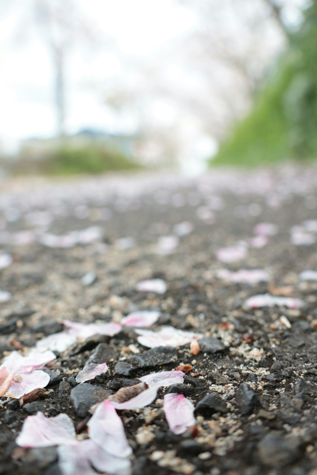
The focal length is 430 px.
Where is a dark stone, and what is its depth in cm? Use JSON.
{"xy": [155, 357], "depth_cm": 10.0}
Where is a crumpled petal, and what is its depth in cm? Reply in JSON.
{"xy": [165, 337], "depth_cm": 11.0}
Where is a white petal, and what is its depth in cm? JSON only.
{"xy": [46, 431], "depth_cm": 7.7}
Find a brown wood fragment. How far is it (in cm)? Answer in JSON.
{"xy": [128, 393], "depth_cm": 8.5}
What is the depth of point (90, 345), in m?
0.107
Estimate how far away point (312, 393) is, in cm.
8.4
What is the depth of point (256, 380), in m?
0.091
